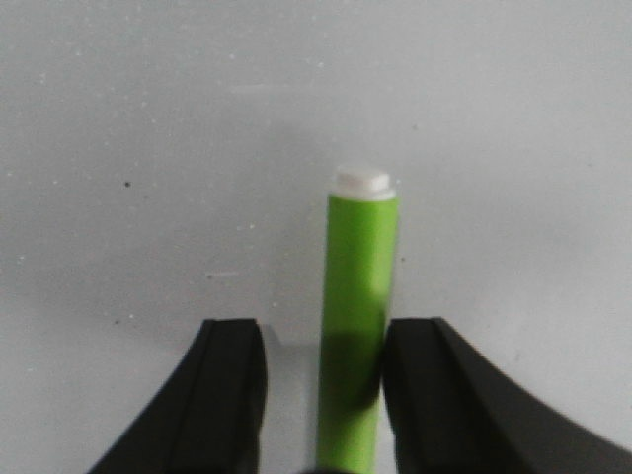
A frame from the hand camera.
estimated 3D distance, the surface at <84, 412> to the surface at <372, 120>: 10.5 cm
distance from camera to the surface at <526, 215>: 11.9 cm
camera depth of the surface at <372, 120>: 11.3 cm
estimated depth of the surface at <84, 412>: 12.9 cm
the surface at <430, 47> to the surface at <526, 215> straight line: 4.6 cm
